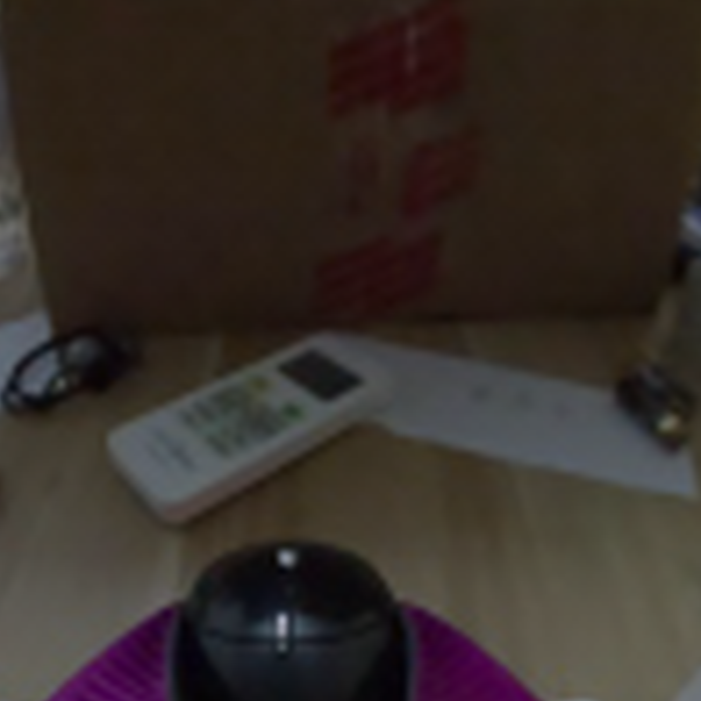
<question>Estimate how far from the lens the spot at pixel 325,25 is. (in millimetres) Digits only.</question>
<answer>275</answer>
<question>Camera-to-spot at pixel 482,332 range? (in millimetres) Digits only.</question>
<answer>386</answer>
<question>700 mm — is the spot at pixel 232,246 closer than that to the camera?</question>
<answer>yes</answer>
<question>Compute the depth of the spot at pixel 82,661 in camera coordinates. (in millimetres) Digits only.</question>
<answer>184</answer>
